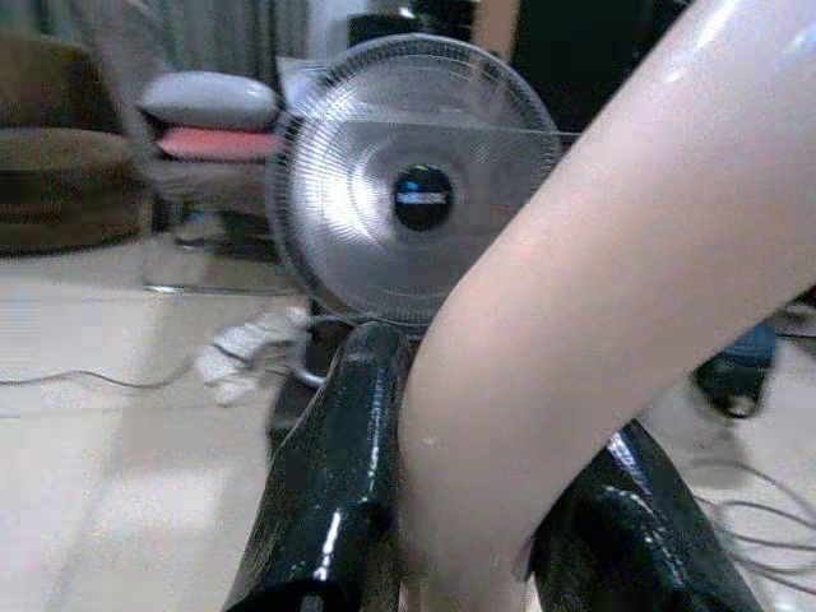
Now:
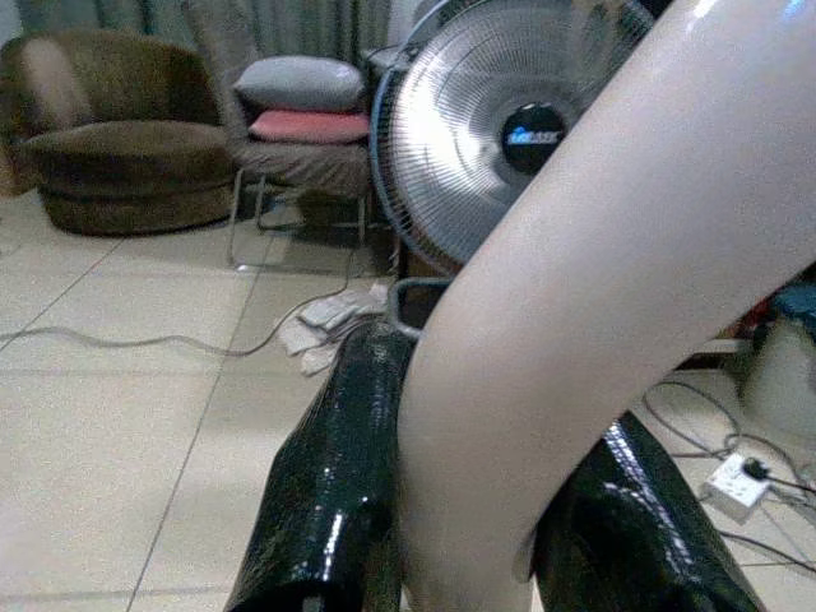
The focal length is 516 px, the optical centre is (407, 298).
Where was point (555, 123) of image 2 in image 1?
[443, 185]
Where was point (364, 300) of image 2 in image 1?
[282, 327]
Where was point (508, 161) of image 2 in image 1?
[397, 216]
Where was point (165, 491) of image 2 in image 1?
[69, 543]
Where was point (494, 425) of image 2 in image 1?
moved
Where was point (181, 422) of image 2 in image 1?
[88, 466]
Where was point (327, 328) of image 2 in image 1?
[244, 356]
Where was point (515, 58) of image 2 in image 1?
[407, 118]
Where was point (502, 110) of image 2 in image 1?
[394, 166]
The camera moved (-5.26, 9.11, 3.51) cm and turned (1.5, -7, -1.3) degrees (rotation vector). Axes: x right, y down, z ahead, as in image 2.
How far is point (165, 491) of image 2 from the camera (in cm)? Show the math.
Same point in image 1: (69, 543)
Lens distortion: small
Without the rotation = (69, 543) rotated by (-1.5, 7, 1.3) degrees = (144, 536)
Parallax in y = 536 - 491 = 45 px
Pixels from centre = 536 - 298 = 238 px
Depth = (focal length · move down - pixels from centre · move ahead) / parallax = (516 · 9.11 - 238 · 3.51) / 45 = (4700.76 - 835.38) / 45 = 3865.38 / 45 = 85.9 cm
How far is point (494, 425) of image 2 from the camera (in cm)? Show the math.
Same point in image 1: it moved, so can't triangulate
Depth by eye ≈ 5.7 cm
